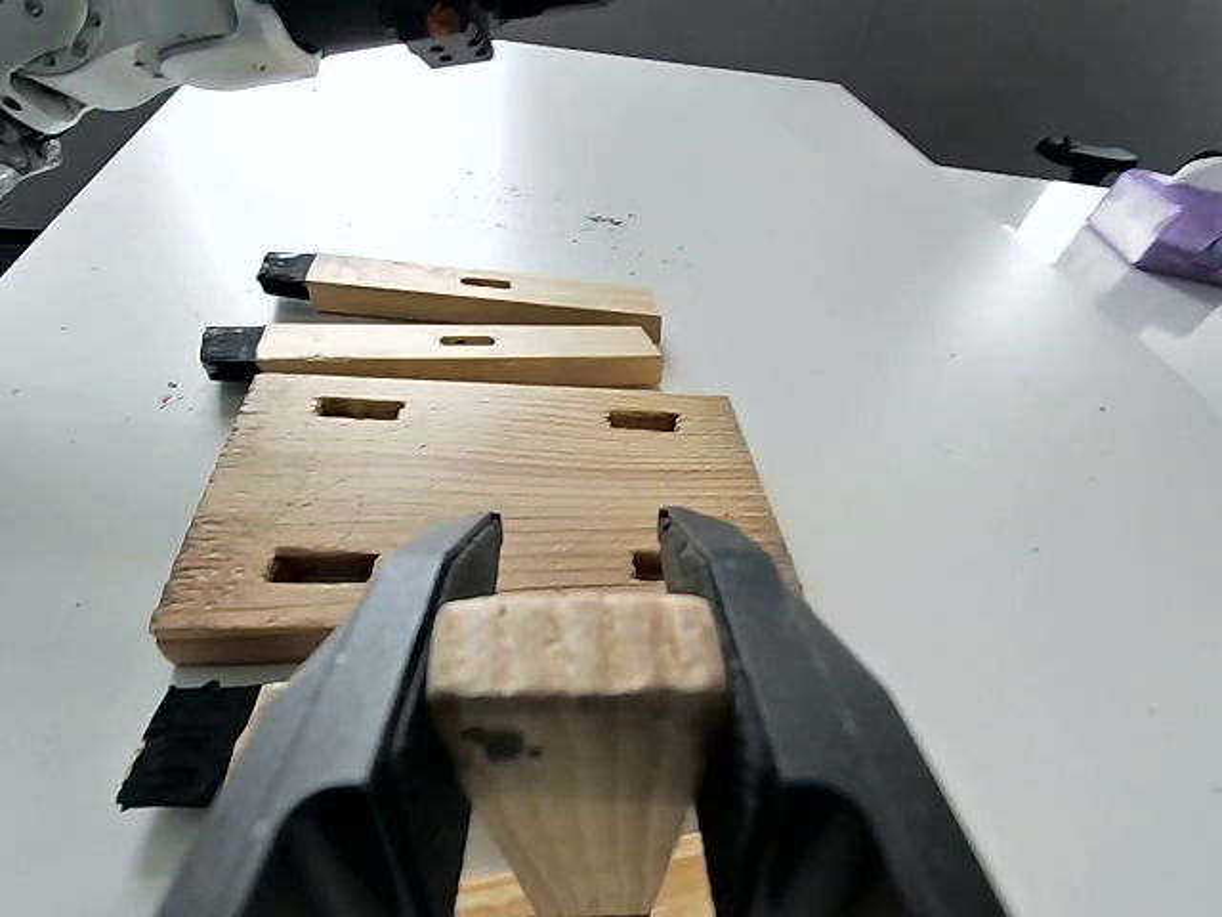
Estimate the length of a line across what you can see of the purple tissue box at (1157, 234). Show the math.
Physical size ≈ 8.6 cm
Edge pixels: (1151, 270), (1169, 176)
Apparent size = sqrt((1169 - 1151)^2 + (270 - 176)^2) = 96 px
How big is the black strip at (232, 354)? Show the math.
Physical size ≈ 2.6 cm
Edge pixels: (201, 354), (256, 354)
Apparent size = 256 - 201 = 55 px
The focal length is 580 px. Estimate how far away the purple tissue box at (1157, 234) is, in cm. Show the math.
Distance = focal length * physical size / apparent size = 580 * 8.6 / 96 = 52.0 cm
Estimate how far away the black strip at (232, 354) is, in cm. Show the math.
Distance = focal length * physical size / apparent size = 580 * 2.6 / 55 = 27.4 cm
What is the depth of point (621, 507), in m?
0.249
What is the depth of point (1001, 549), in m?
0.293
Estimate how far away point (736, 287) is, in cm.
42.3
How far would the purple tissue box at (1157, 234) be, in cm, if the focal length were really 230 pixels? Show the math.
Distance = focal length * physical size / apparent size = 230 * 8.6 / 96 = 20.6 cm
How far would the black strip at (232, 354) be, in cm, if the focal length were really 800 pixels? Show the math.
Distance = focal length * physical size / apparent size = 800 * 2.6 / 55 = 37.8 cm
